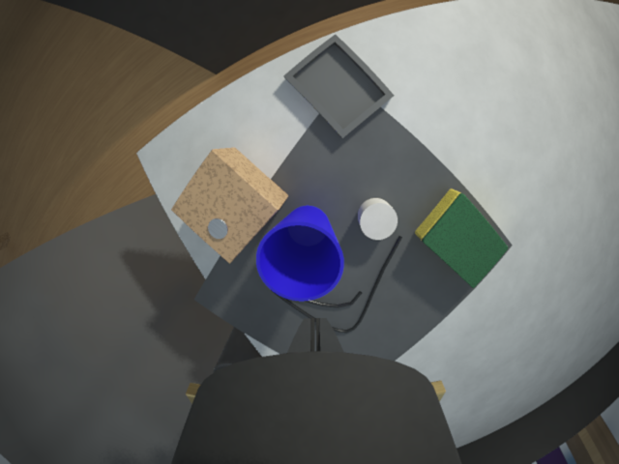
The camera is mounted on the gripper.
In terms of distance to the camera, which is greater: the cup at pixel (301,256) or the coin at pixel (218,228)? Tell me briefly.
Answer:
the cup
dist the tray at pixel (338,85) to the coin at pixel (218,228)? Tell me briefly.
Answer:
It's about 19.8 centimeters.
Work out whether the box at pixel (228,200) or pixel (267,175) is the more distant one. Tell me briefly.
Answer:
It would be pixel (267,175).
